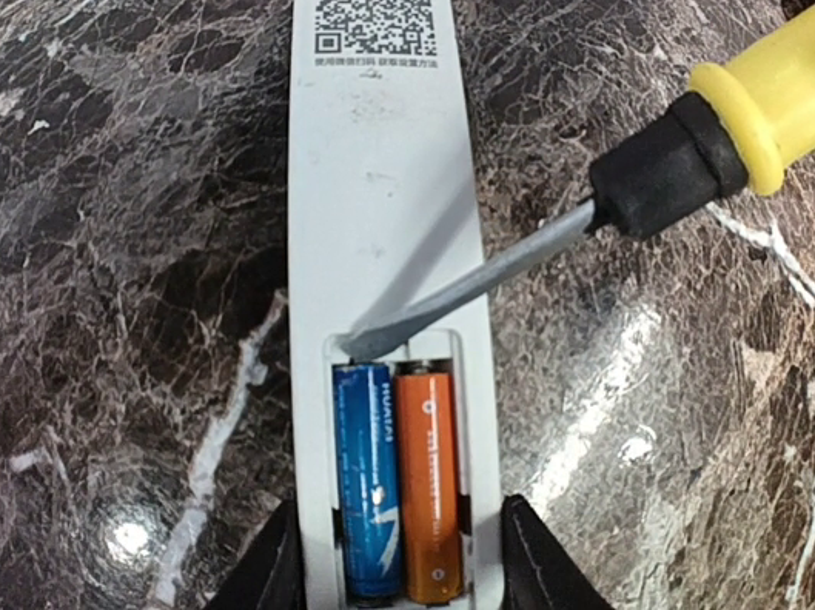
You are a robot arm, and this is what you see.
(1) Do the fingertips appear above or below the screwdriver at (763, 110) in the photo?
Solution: In the photo, the fingertips are below the screwdriver at (763, 110).
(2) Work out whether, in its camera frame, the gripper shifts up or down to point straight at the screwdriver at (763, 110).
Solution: Shift up.
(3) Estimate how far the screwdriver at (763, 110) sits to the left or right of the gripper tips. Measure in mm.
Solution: Best guess: 41 mm right.
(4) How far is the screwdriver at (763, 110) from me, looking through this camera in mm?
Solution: About 50 mm.
